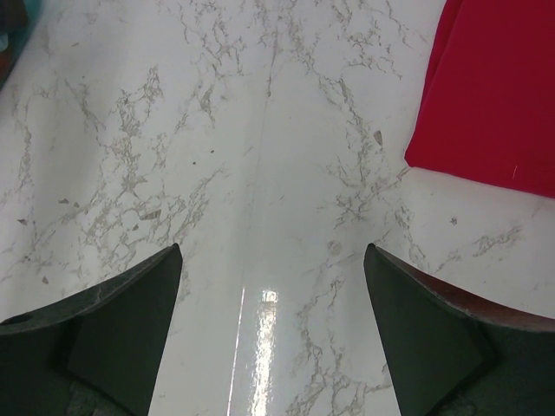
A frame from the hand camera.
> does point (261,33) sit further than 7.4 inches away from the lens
Yes.
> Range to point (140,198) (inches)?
14.3 inches.
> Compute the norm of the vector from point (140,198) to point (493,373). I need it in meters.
0.356 meters.
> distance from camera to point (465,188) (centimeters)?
27.0 centimeters.
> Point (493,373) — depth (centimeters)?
6.2 centimeters.
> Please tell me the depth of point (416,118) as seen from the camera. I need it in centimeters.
29.6 centimeters.
